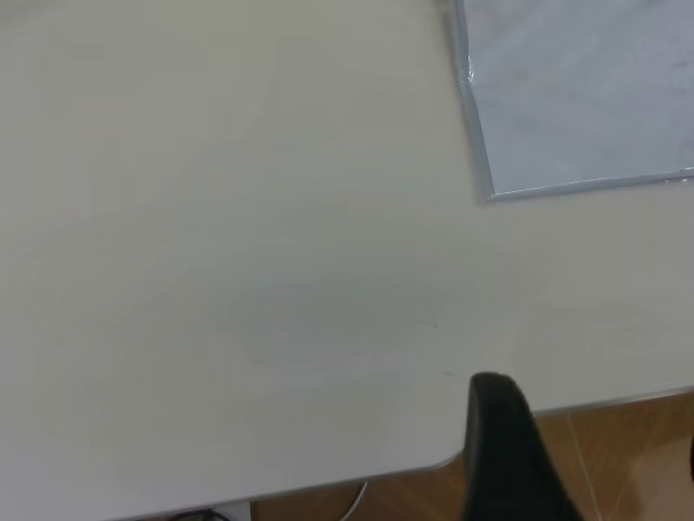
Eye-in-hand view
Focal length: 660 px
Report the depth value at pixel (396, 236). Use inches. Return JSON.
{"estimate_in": 20.9}

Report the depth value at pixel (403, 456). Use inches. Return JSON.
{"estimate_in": 18.1}

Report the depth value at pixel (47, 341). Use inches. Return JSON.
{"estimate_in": 19.5}

